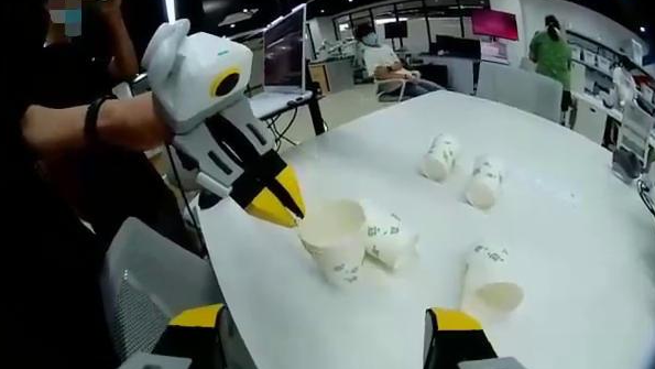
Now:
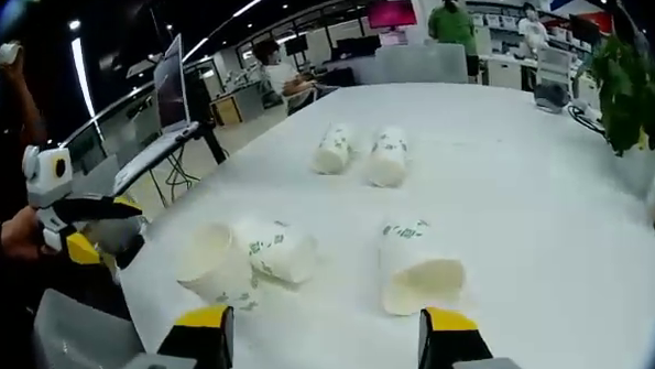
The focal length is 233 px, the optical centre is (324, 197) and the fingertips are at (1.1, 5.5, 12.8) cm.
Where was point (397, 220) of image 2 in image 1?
[487, 243]
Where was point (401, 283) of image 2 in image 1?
[480, 293]
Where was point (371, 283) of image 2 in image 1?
[454, 287]
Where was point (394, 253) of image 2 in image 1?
[480, 269]
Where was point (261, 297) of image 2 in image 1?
[361, 274]
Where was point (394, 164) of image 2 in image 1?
[490, 191]
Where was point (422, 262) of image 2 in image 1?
[499, 283]
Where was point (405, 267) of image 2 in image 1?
[486, 283]
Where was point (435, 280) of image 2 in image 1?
[502, 298]
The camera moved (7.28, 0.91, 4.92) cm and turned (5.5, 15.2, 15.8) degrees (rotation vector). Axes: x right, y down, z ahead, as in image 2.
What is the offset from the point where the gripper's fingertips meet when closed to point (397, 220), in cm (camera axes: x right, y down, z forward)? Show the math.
Same point in image 1: (487, 243)
Lens distortion: too large to triangulate
Estimated depth ≈ 22.0 cm
Right of the camera ≈ 7.1 cm
Down from the camera ≈ 2.2 cm
Offset = (right, down, depth) - fingertips = (7.1, 2.2, 22.0) - (1.1, 5.5, 12.8) = (6.0, -3.3, 9.2) cm
Between the fingers? no
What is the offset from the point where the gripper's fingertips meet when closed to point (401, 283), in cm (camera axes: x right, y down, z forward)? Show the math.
Same point in image 1: (480, 293)
Lens distortion: too large to triangulate
Estimated depth ≈ 17.1 cm
Right of the camera ≈ 6.2 cm
Down from the camera ≈ 6.9 cm
Offset = (right, down, depth) - fingertips = (6.2, 6.9, 17.1) - (1.1, 5.5, 12.8) = (5.1, 1.4, 4.3) cm
Between the fingers? no
